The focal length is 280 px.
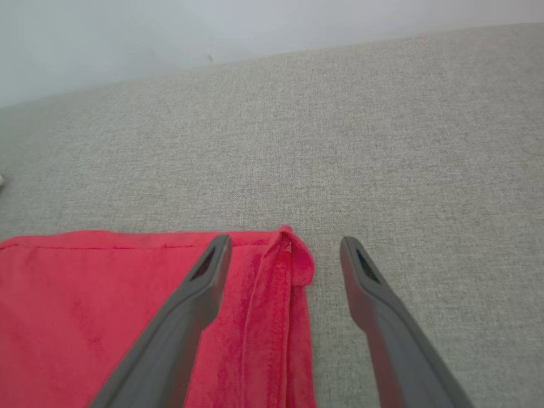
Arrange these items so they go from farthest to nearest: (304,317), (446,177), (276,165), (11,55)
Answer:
(11,55), (276,165), (446,177), (304,317)

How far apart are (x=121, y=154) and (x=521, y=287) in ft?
0.85

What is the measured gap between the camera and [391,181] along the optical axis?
0.513ft

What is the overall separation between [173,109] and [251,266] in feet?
0.53

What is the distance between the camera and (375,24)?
1.294ft

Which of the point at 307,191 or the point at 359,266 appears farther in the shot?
the point at 307,191

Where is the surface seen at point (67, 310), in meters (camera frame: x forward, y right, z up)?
(0.154, -0.113, -0.059)

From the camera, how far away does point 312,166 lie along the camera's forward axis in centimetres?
17.3

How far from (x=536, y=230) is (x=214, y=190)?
17.6cm

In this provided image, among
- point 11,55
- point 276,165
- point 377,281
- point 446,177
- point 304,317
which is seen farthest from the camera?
point 11,55

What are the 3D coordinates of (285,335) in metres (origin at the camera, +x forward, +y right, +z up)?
(0.121, 0.006, -0.059)

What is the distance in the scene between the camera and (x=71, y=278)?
0.17 metres

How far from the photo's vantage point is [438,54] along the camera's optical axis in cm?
21.4

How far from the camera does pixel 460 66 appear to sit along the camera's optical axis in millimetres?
201

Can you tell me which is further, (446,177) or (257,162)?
(257,162)

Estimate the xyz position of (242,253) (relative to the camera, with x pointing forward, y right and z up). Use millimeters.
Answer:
(150, -16, -27)

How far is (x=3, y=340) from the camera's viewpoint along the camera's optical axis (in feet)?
0.50

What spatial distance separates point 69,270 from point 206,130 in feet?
0.41

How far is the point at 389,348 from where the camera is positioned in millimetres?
62

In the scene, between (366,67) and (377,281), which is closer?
(377,281)

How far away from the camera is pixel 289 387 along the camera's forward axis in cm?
11.3

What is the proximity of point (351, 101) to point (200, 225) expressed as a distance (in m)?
0.13

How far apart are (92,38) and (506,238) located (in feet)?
1.90
